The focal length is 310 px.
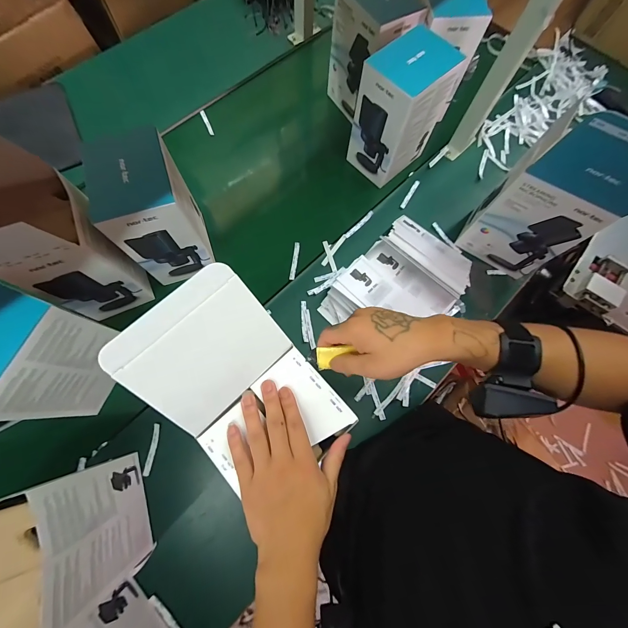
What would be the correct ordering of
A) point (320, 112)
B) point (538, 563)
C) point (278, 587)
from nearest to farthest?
point (538, 563) → point (278, 587) → point (320, 112)

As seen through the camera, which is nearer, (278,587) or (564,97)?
(278,587)

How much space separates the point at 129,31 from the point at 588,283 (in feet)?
4.482

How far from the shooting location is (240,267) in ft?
2.737

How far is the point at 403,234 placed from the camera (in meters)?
0.617

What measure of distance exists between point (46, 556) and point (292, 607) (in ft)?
0.820

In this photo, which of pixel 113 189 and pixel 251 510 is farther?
pixel 113 189

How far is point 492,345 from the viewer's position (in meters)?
0.292

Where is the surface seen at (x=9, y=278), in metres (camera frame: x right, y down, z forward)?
(-0.411, -0.049, 0.409)

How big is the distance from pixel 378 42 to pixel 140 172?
64.3cm

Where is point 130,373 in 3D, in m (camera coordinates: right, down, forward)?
(-0.172, 0.054, 0.289)

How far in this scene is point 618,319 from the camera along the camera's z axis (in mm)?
624

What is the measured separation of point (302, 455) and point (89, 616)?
1.225 ft

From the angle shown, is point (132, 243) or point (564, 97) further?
point (564, 97)

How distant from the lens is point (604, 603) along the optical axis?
176mm

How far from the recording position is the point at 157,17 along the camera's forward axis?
87.2 centimetres

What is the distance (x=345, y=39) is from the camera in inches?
24.32

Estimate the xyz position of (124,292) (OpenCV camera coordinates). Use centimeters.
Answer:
(-34.8, -4.2, 56.0)

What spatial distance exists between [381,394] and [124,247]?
508 mm

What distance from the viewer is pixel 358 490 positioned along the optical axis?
411mm

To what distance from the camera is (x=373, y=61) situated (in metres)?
0.510

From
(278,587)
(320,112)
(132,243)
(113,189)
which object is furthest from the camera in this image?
(320,112)

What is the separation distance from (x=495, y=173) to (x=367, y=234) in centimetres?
35.9
